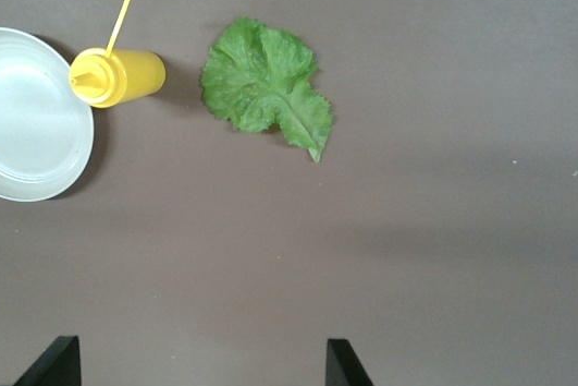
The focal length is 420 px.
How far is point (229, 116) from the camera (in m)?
0.468
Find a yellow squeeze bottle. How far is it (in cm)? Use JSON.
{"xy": [109, 77], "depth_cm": 33.0}
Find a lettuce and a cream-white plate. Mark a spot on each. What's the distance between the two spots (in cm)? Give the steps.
Lettuce: at (259, 68), depth: about 44.1 cm
Cream-white plate: at (12, 127), depth: about 50.4 cm
Difference across the image: about 29.8 cm
Depth difference = 50.4 - 44.1 = 6.3 cm
Straight-line distance = sqrt(difference across the image^2 + depth difference^2) = sqrt(29.8^2 + 6.3^2) = 30.5 cm
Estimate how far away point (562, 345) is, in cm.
51.3
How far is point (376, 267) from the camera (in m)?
0.510
